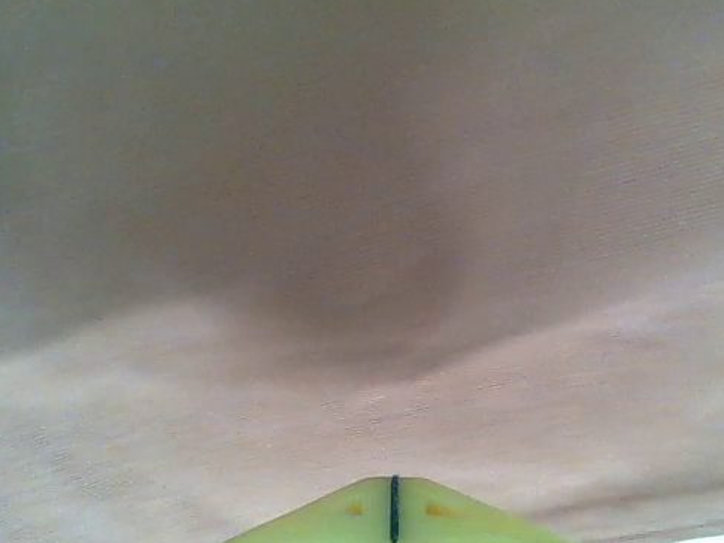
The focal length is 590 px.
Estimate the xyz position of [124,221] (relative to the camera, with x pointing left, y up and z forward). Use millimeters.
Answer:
(36, 8, 92)

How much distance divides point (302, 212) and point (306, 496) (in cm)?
7.2

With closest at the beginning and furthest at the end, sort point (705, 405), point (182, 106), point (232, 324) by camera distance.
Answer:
point (182, 106), point (232, 324), point (705, 405)

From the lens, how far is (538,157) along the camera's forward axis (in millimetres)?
94

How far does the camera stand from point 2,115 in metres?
0.082

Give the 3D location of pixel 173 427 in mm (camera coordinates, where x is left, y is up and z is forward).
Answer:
(37, -31, 117)

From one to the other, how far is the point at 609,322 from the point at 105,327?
3.73 inches

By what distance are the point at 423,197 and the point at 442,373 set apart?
0.040 m

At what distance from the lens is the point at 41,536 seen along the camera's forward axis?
0.425ft

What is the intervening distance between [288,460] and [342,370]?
27 mm

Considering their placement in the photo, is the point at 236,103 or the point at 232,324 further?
the point at 232,324

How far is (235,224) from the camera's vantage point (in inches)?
3.72

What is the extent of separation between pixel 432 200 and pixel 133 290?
2.02 inches

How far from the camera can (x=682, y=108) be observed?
0.092m

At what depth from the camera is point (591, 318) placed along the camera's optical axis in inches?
4.50

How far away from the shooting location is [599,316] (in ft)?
0.375

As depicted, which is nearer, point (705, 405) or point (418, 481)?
point (418, 481)

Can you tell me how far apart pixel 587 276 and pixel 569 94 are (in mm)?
36

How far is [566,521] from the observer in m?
0.153

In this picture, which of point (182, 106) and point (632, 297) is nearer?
point (182, 106)

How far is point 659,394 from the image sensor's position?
13.0 cm

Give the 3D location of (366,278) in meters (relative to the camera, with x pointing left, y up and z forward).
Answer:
(-0.001, -0.001, 0.103)

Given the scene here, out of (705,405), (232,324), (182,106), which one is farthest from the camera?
(705,405)
